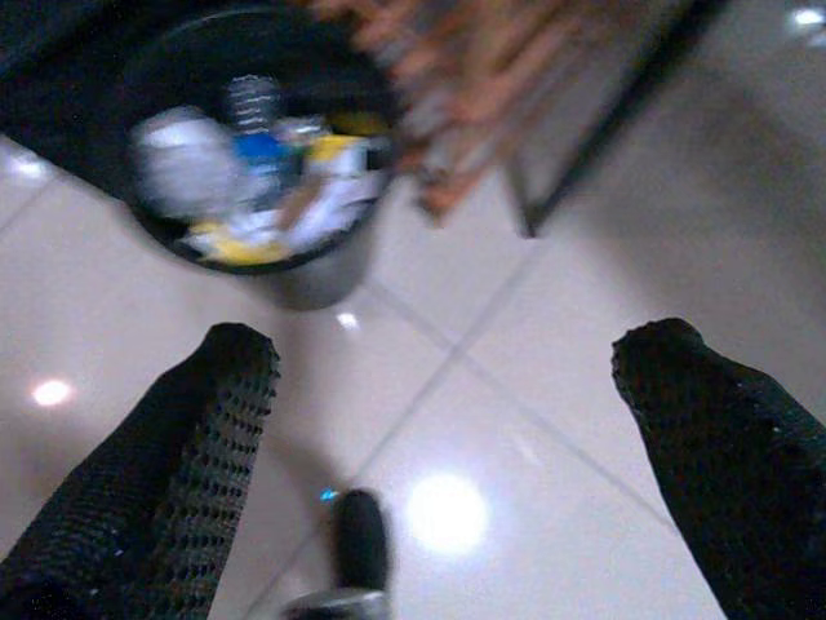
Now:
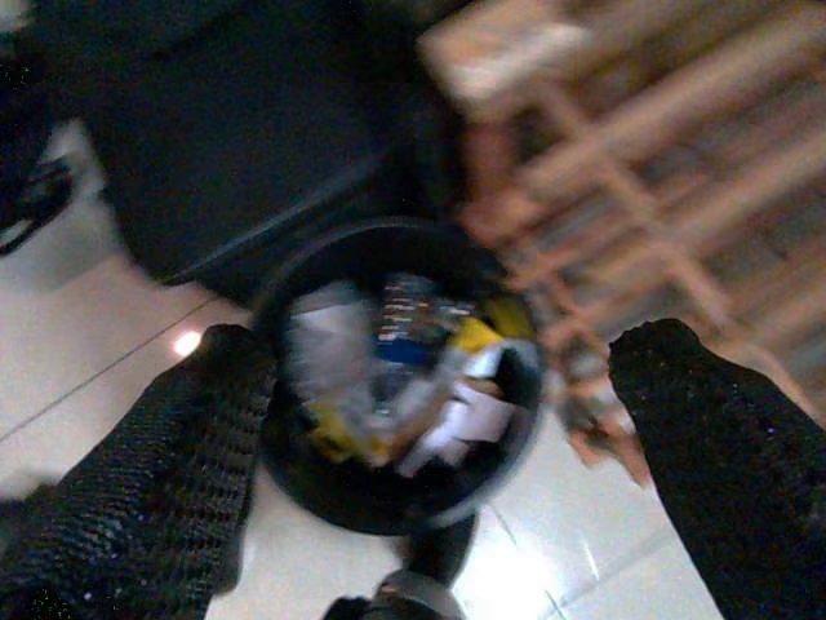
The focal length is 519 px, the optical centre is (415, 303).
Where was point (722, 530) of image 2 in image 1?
on the gripper
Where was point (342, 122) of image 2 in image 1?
out of view
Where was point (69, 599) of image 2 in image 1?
on the gripper
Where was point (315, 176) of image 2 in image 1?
out of view
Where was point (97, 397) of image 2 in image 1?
out of view
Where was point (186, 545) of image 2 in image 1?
on the gripper
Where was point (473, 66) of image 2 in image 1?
out of view
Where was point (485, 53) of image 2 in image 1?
out of view
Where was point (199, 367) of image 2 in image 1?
on the gripper
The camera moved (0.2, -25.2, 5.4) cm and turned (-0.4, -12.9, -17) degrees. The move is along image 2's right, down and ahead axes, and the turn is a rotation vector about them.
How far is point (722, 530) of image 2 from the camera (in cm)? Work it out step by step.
In image 1: it moves with the camera, so can't triangulate
Estimated depth ≈ 7.1 cm
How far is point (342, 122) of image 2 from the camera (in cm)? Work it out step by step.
In image 1: out of view, so can't triangulate
Estimated depth ≈ 43.1 cm
